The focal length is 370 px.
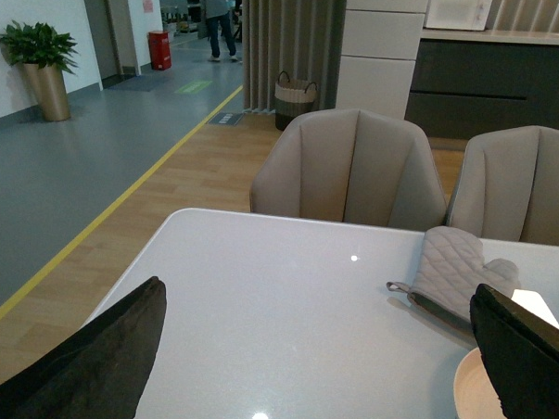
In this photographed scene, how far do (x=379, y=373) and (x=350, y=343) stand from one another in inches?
2.23

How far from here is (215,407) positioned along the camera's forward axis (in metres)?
0.435

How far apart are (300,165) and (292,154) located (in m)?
0.042

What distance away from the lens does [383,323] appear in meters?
0.555

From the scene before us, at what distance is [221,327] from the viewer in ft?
1.781

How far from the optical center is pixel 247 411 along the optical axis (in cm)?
43.3

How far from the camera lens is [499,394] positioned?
88 millimetres

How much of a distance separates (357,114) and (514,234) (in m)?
0.489

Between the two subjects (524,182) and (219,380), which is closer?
(219,380)

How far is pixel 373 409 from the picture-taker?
1.437 ft

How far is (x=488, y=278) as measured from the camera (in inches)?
23.57

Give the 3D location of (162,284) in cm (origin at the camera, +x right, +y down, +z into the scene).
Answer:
(-3.2, 2.0, 10.0)

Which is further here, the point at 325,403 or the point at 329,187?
the point at 329,187

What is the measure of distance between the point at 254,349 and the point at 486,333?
1.502ft

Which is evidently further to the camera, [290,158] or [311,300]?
[290,158]

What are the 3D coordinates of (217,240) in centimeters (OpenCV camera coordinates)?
(-12.3, 6.2, 73.4)

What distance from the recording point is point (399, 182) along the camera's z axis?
900 mm

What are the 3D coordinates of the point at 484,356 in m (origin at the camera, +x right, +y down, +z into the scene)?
(0.053, 0.038, 0.095)

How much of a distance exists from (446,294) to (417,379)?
0.475 feet

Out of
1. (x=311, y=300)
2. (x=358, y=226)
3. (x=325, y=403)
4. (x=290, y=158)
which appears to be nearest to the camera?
(x=325, y=403)

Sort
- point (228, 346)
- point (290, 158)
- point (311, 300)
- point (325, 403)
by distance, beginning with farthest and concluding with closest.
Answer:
1. point (290, 158)
2. point (311, 300)
3. point (228, 346)
4. point (325, 403)

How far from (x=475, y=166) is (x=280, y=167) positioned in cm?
44.7

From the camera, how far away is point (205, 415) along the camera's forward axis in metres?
0.425
